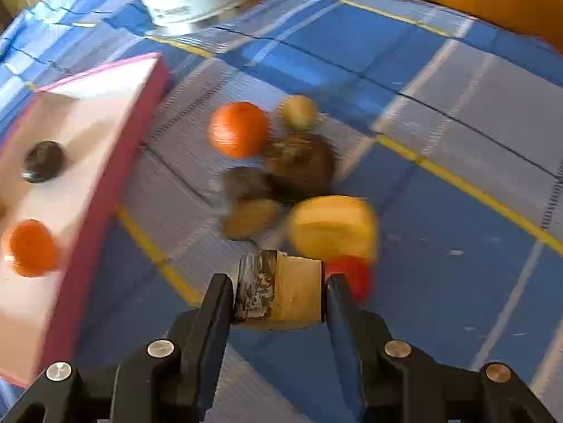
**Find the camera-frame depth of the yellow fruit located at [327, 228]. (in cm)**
17.2 cm.

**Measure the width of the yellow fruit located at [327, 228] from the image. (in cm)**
3.3 cm.

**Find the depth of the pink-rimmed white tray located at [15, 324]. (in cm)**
18.7 cm.

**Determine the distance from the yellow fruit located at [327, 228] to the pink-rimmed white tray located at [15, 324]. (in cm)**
23.4 cm.

